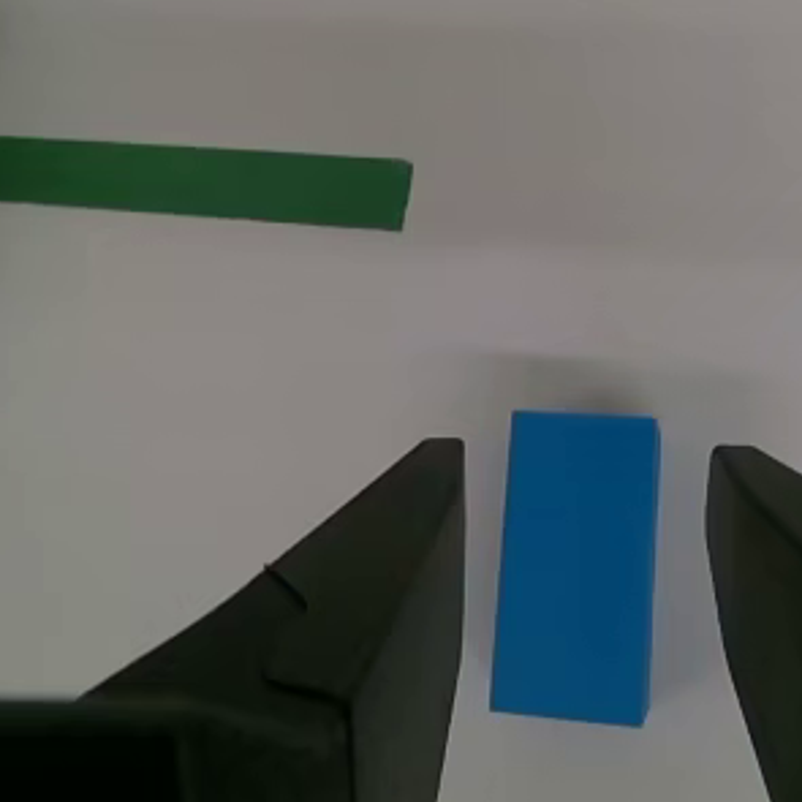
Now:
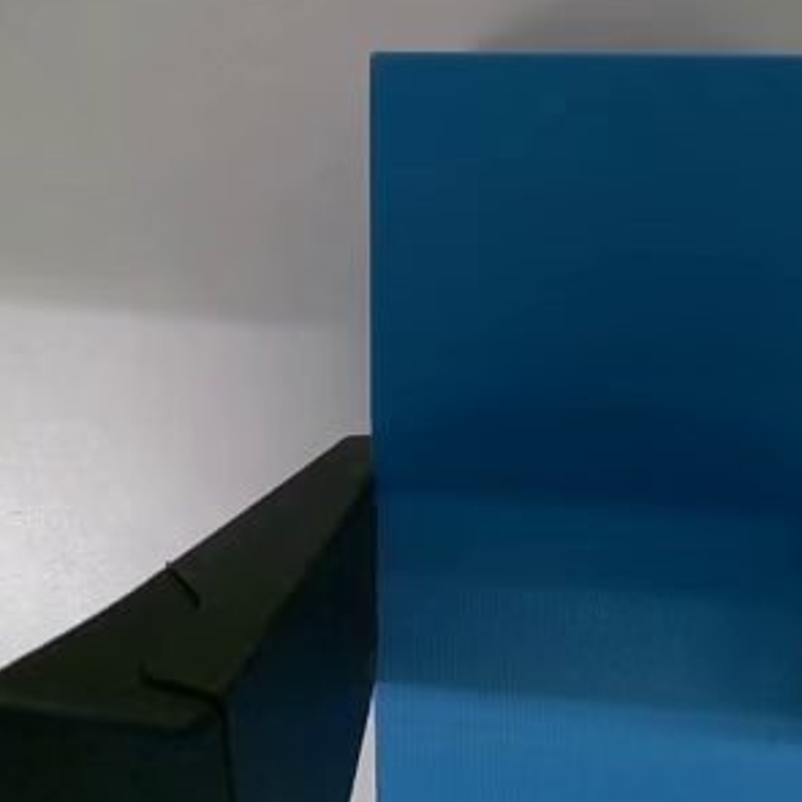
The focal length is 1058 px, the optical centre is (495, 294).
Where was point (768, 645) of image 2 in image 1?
[645, 587]
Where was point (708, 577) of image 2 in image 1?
[626, 562]
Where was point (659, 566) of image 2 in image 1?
[610, 558]
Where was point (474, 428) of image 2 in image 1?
[554, 509]
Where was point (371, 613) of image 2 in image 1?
on the gripper
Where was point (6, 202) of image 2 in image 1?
[364, 454]
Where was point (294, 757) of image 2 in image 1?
on the gripper
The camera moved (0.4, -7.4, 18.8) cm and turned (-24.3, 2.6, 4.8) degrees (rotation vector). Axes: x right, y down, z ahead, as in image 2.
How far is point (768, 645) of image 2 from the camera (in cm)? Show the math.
Same point in image 1: (645, 587)
Lens distortion: small
With the camera's turn undone = (645, 587) rotated by (24.3, -2.6, -4.8) degrees = (597, 119)
Parallax in y = 119 - 645 = -526 px
Pixels from centre = 119 - 294 = -175 px
Depth = (focal length × move down - pixels from centre × move ahead) / parallax = (1058 × (-7.4) - (-175) × 18.8) / (-526) = (-7829.2 - (-3290)) / (-526) = -4539.2 / (-526) = 8.6 cm
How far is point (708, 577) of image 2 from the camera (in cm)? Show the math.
Same point in image 1: (626, 562)
Lens distortion: small
With the camera's turn undone = (626, 562) rotated by (24.3, -2.6, -4.8) degrees = (578, 96)
Parallax in y = 96 - 577 = -481 px
Pixels from centre = 96 - 294 = -198 px
Depth = (focal length × move down - pixels from centre × move ahead) / parallax = (1058 × (-7.4) - (-198) × 18.8) / (-481) = (-7829.2 - (-3722.4)) / (-481) = -4106.8 / (-481) = 8.5 cm
